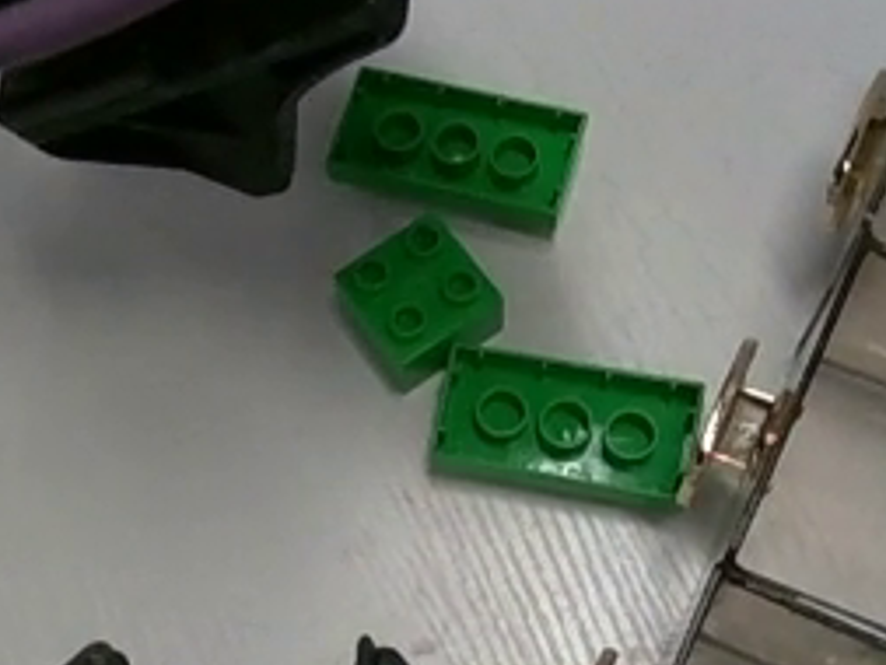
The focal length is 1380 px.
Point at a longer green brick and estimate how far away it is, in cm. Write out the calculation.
Pixel: (457, 148)
Edges: (343, 117), (574, 177)
Size in the image = sqrt((574 - 343)**2 + (177 - 117)**2) = 239 px
True size ~ 6.5 cm
Depth = focal length * true size / size in the image = 1380 * 6.5 / 239 = 37.5 cm
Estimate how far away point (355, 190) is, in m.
0.379
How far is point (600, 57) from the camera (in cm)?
38.1
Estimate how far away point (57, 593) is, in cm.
35.6
